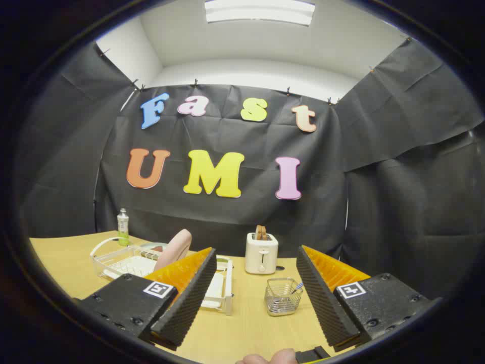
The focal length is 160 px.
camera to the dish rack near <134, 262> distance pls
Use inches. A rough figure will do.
About 17 in from the camera.
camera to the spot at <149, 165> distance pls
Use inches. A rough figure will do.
About 37 in from the camera.
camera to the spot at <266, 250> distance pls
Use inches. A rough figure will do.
About 22 in from the camera.
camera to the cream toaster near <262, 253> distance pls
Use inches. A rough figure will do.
About 22 in from the camera.
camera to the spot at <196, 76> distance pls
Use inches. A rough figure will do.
About 44 in from the camera.
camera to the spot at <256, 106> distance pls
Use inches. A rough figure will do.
About 44 in from the camera.
